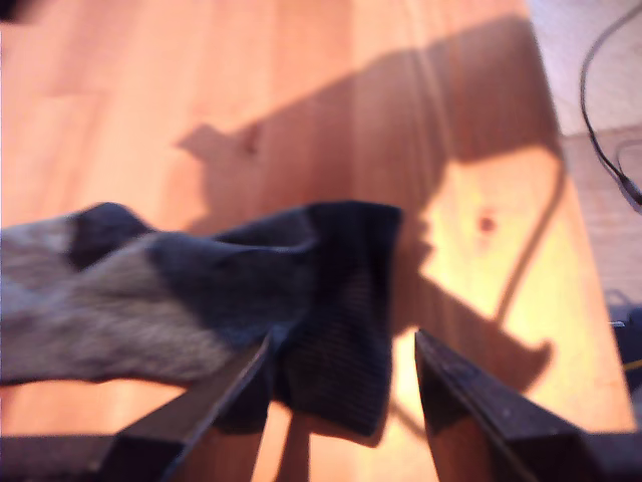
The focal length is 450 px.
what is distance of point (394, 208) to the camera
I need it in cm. 18.3cm.
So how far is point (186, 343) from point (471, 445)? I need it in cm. 11.2cm.
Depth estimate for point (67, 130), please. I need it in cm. 25.9cm.
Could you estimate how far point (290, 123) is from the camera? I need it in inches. 8.9in.
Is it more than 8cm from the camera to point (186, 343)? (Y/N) Y.
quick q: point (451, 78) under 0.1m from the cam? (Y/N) N.
